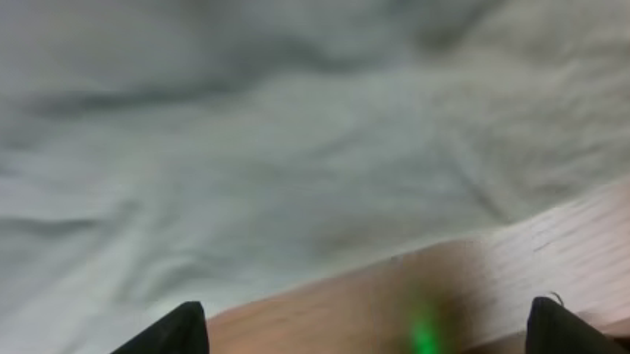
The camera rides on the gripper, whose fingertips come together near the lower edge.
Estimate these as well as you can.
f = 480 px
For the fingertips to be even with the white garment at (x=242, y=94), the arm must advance 5.6 centimeters.
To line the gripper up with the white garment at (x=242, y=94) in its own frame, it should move 3.4 centimeters left and 3.4 centimeters up.
